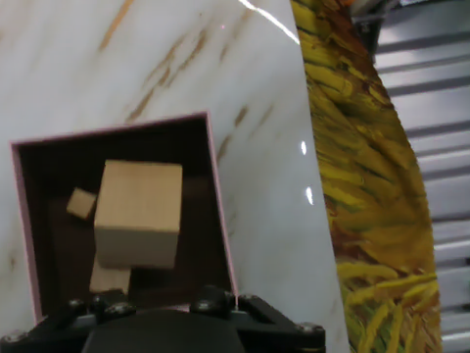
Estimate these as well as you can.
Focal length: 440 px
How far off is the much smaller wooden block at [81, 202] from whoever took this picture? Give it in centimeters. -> 36.3 cm
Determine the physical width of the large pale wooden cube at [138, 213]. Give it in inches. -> 2.3 in
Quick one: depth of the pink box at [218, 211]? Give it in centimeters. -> 33.5 cm
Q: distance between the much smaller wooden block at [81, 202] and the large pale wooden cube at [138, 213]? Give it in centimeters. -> 7.4 cm
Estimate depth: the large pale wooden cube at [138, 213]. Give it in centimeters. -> 31.0 cm
